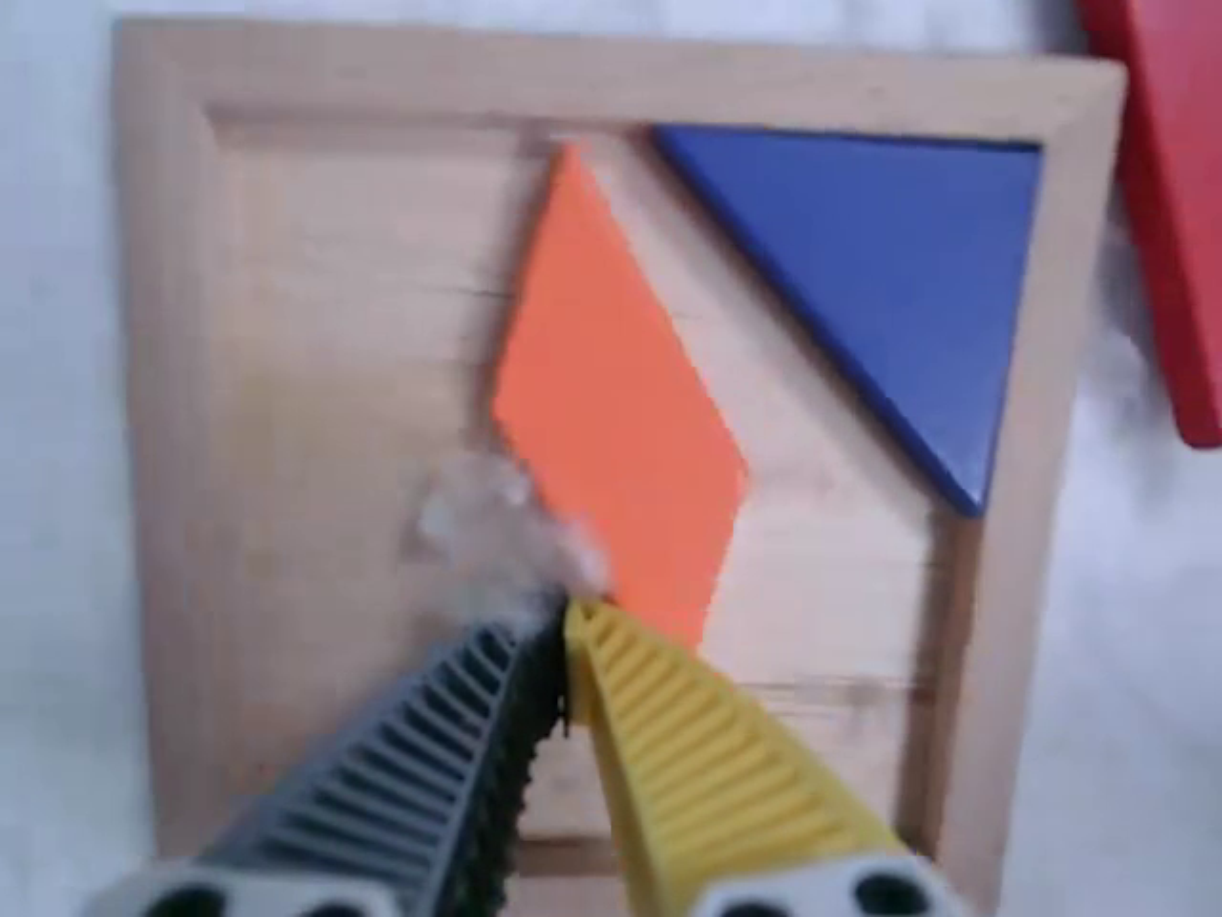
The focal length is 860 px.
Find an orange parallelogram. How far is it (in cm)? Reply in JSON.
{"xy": [615, 447], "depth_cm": 11.6}
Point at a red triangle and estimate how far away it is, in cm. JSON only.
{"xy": [1167, 191], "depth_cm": 10.8}
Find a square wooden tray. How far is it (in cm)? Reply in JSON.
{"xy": [165, 383], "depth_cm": 11.3}
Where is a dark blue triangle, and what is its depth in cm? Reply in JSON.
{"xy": [871, 270], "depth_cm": 11.0}
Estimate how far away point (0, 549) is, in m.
0.116
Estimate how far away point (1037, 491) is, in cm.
11.6
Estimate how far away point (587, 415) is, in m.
0.115
